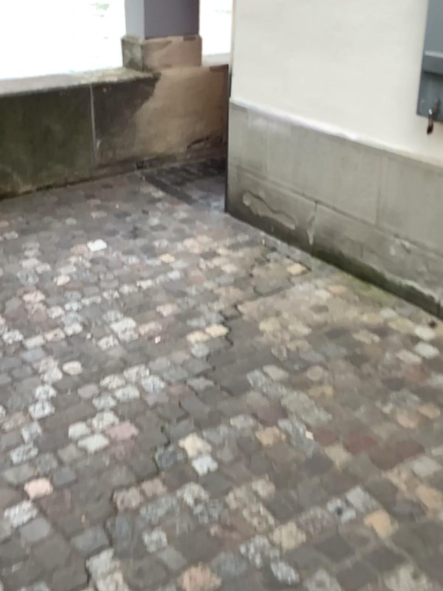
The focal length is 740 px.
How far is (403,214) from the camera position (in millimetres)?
3377

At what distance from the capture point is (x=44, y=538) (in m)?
2.14

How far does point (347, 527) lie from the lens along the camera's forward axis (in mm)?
2165

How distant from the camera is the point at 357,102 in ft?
11.3

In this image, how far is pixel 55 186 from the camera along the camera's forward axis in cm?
488

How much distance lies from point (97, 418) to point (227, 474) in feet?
1.80

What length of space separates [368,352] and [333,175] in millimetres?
1057

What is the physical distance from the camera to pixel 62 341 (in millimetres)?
3143

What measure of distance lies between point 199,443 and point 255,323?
0.85 m

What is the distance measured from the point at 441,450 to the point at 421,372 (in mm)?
463

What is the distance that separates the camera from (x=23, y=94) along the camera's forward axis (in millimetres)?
4673

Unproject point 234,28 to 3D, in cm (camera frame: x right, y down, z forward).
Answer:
(8, -149, 407)

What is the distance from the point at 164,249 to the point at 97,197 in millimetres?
985

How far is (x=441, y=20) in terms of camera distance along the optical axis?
2.88 meters

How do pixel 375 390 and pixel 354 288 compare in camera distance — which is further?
pixel 354 288

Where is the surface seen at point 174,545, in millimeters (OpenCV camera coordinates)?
(-131, 688, 2114)

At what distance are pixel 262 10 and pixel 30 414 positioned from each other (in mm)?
2426

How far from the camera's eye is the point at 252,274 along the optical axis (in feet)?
12.1

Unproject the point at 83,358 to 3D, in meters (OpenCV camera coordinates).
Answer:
(-0.56, 0.26, 3.02)
